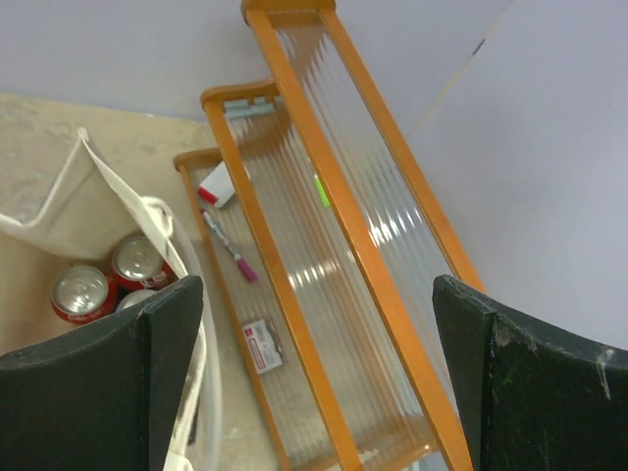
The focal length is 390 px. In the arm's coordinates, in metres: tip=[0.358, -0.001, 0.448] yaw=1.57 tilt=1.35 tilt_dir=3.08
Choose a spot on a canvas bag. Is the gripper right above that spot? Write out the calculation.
Canvas bag: pixel (90, 210)
Spot straight below the gripper: (233, 384)
Gap right in the picture ≈ -0.147 m
Gap up in the picture ≈ 0.111 m
Picture right, in the arm's axes = (cos(yaw), sin(yaw)) = (cos(1.57), sin(1.57)) = (0.001, 1.000)
Picture up, in the arm's axes = (-sin(yaw), cos(yaw)) = (-1.000, 0.001)
Move = gap right × picture right + gap up × picture up = -0.147 × (0.001, 1.000) + 0.111 × (-1.000, 0.001) = (-0.111, -0.147) m
New position = tip + move = (0.358, -0.001) + (-0.111, -0.147) = (0.247, -0.148) m
Distance to move = √((-0.111)² + (-0.147)²) = 0.184 m
Lined up (within 0.02 m)? 0.184 ≥ 0.02, so no
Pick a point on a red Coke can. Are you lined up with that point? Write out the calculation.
Red Coke can: pixel (83, 296)
Spot straight below the gripper: (233, 384)
Gap right in the picture ≈ -0.175 m
Gap up in the picture ≈ 0.074 m
Picture right, in the arm's axes = (cos(yaw), sin(yaw)) = (cos(1.57), sin(1.57)) = (0.001, 1.000)
Picture up, in the arm's axes = (-sin(yaw), cos(yaw)) = (-1.000, 0.001)
Move = gap right × picture right + gap up × picture up = -0.175 × (0.001, 1.000) + 0.074 × (-1.000, 0.001) = (-0.074, -0.175) m
New position = tip + move = (0.358, -0.001) + (-0.074, -0.175) = (0.284, -0.176) m
Distance to move = √((-0.074)² + (-0.175)²) = 0.190 m
Lined up (within 0.02 m)? 0.190 ≥ 0.02, so no
